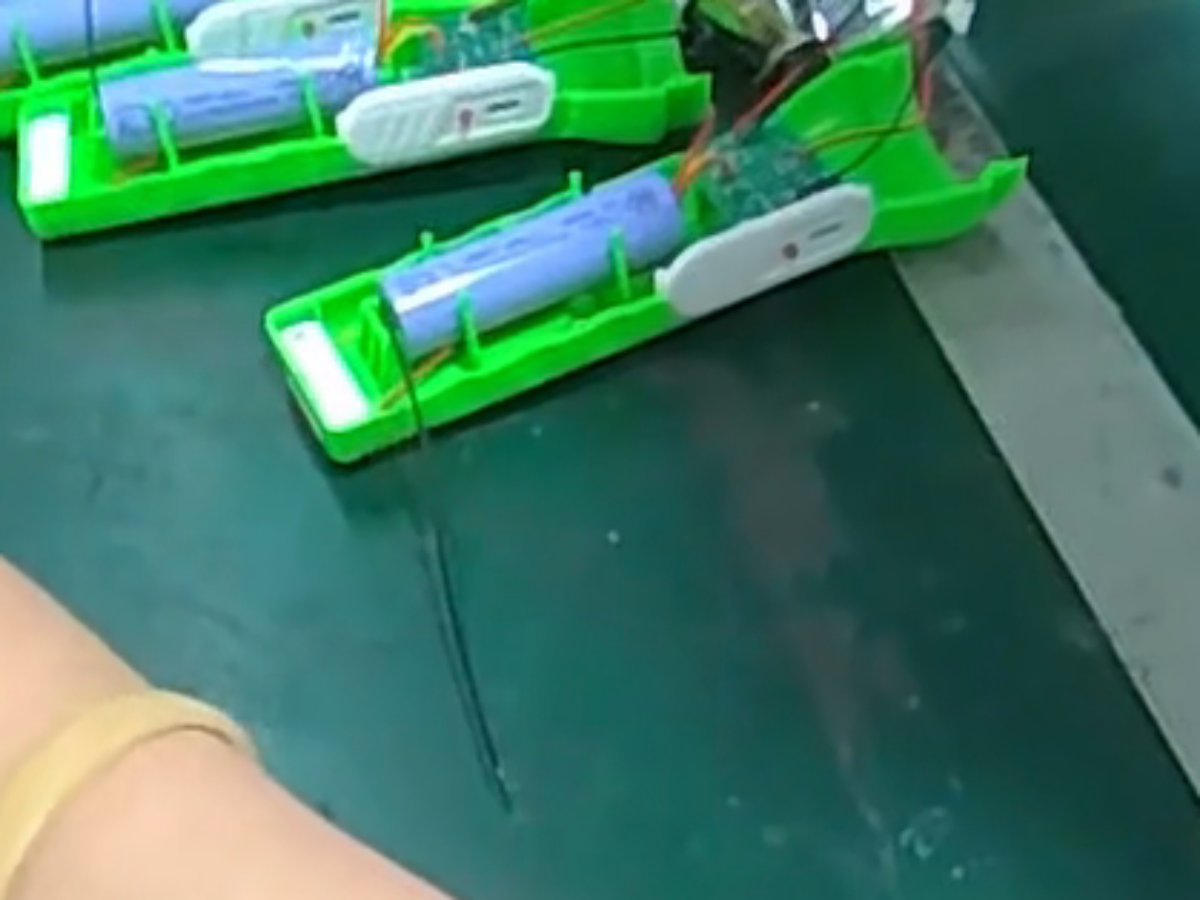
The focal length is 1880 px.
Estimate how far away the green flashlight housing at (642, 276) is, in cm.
41.6
